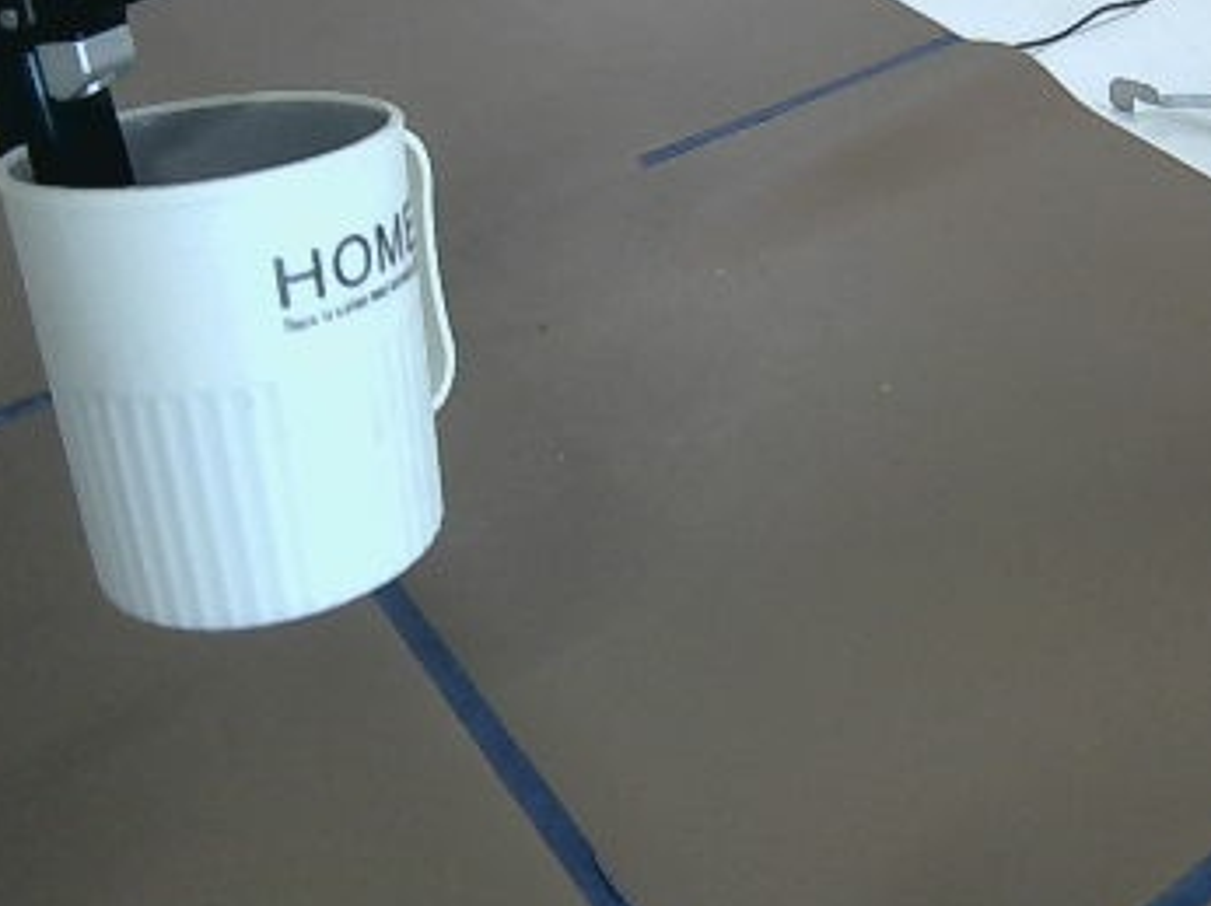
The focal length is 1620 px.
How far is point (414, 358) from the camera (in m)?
0.381
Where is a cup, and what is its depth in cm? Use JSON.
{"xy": [243, 320], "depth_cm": 34.3}
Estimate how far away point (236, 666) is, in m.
0.507
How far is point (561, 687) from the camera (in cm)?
49.9
